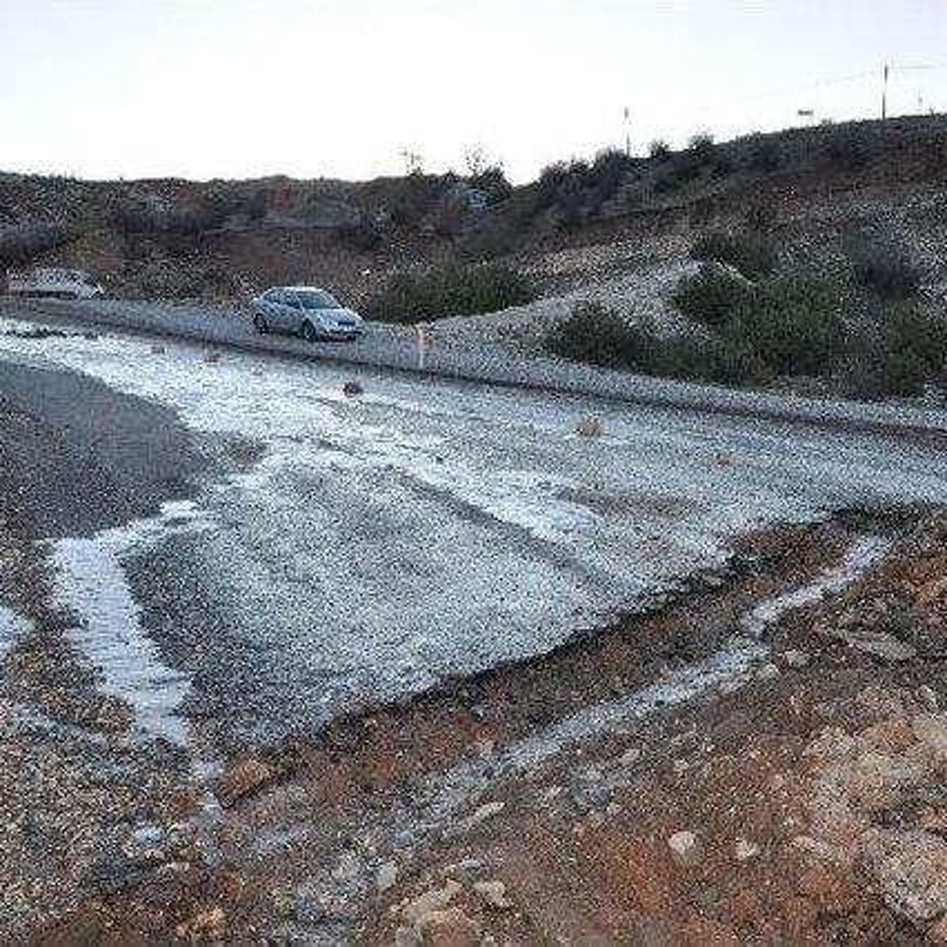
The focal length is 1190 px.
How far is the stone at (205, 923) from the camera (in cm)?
463.7
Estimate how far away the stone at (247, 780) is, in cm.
577.3
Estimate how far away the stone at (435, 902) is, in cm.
460.9
